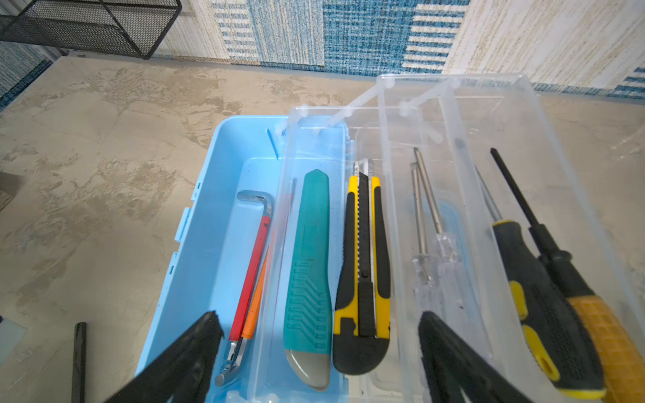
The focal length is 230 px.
Width of the teal utility knife please. Report lengths in inches. Just the number.
1.1

What's the depth to the teal utility knife in inches? Just the number.
6.3

